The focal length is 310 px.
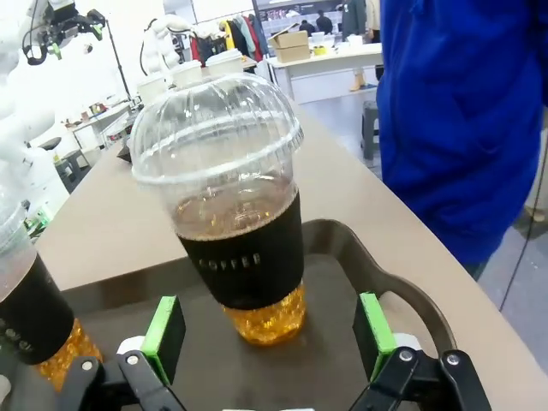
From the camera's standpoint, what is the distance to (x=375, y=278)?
227mm

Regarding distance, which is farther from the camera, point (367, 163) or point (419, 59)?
point (367, 163)

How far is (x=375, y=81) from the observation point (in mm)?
4631

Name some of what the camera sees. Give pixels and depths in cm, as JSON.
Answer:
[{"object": "tray", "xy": [410, 294], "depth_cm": 19.2}]

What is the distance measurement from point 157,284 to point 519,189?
51.1 centimetres

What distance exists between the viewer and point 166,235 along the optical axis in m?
0.38

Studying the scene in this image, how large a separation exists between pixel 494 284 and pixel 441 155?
1.13 metres

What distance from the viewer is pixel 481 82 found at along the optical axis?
1.066ft

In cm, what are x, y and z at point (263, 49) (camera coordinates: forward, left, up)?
(400.5, 16.2, 234.9)

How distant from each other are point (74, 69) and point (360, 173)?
8.930 feet

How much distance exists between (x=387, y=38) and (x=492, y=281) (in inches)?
49.08

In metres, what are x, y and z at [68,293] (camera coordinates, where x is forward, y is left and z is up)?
(0.276, 0.223, -0.085)

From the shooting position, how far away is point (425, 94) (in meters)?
0.39

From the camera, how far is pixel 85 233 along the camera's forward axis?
0.45m

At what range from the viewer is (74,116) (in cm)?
203.9

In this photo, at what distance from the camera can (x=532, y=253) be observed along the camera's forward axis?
3.886ft

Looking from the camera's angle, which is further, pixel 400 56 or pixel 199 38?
pixel 199 38
